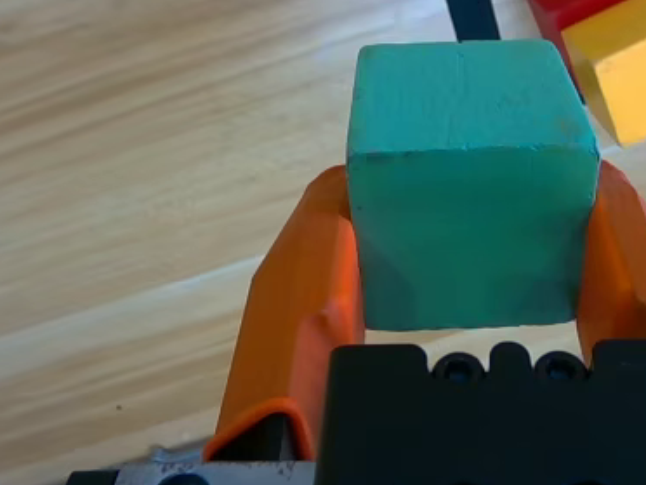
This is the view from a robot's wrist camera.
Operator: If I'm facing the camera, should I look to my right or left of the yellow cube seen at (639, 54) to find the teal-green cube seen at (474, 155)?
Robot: Right.
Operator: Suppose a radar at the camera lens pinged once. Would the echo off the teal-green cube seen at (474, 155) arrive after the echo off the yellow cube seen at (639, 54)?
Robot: No.
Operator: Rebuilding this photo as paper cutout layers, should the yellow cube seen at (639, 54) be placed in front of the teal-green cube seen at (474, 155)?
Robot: No.
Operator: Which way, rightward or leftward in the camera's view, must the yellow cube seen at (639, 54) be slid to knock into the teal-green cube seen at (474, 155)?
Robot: Leftward.
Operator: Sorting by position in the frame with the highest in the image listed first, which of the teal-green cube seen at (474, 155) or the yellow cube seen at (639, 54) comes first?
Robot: The yellow cube.
